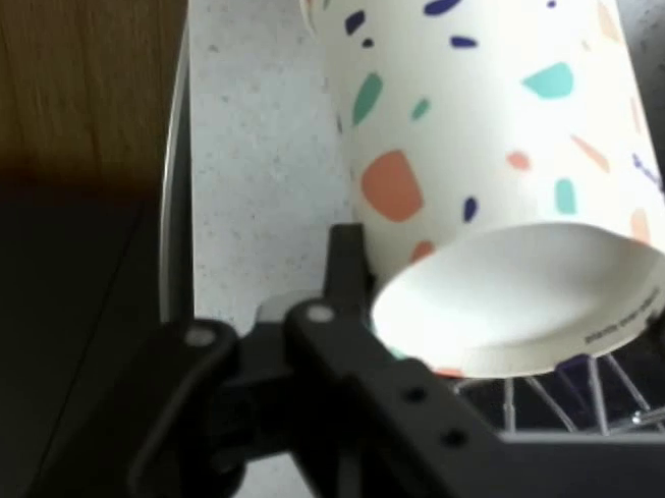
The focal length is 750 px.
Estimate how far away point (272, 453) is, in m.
0.12
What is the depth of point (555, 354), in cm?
16.8
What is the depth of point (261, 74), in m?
0.28
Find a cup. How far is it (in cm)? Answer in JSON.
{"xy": [460, 6], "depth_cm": 15.1}
